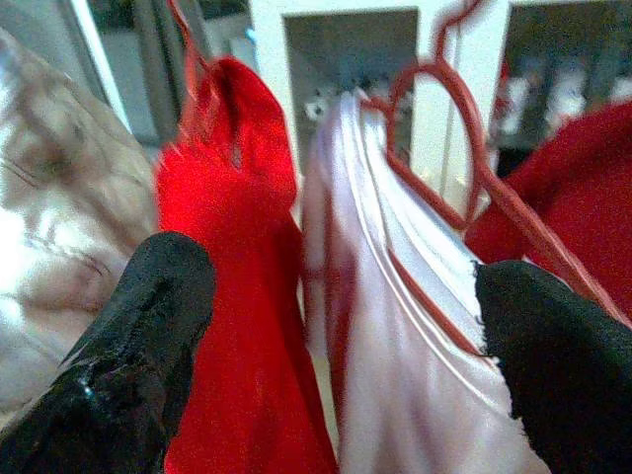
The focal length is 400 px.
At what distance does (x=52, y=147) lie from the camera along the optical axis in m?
0.312

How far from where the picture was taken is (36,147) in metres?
0.295

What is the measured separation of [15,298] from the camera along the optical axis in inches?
9.15

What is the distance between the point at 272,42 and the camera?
2.524 ft

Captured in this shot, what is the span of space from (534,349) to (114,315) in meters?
0.080

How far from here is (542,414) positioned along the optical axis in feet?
0.249

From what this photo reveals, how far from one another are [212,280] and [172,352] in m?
0.027

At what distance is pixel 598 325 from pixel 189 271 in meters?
0.079

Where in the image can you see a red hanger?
(465, 168)

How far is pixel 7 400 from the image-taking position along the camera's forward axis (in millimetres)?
263

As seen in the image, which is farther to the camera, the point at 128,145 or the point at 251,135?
the point at 128,145

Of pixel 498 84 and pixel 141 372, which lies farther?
pixel 498 84

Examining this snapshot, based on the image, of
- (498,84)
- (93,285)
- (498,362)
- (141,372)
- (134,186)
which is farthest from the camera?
(498,84)

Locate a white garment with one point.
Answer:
[395, 335]

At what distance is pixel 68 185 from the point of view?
1.014 ft

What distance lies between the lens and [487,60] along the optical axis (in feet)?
2.063

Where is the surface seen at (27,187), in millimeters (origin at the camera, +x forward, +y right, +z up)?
(271, -197, 31)

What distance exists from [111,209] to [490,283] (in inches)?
13.09

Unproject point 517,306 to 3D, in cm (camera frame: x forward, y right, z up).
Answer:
(8.6, 4.5, -1.6)
